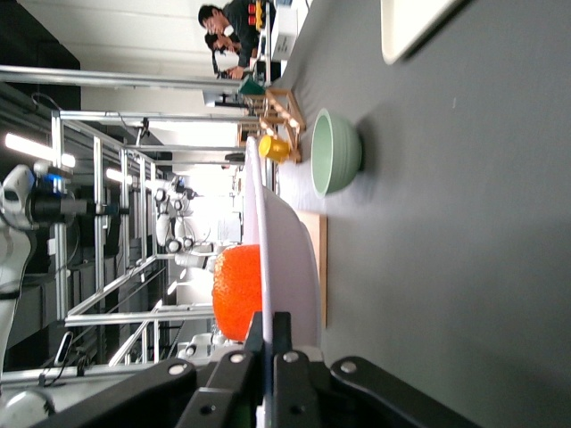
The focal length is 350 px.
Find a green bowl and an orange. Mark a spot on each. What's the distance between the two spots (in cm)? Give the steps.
Green bowl: at (335, 144), depth: about 47.7 cm
Orange: at (236, 290), depth: about 20.0 cm
Difference in the image plane: about 17.0 cm
Depth difference = 47.7 - 20.0 = 27.7 cm
Total distance = sqrt(difference in the image plane^2 + depth difference^2) = sqrt(17.0^2 + 27.7^2) = 32.5 cm
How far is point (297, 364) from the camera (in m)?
0.114
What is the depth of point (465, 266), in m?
0.289
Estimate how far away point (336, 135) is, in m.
0.480
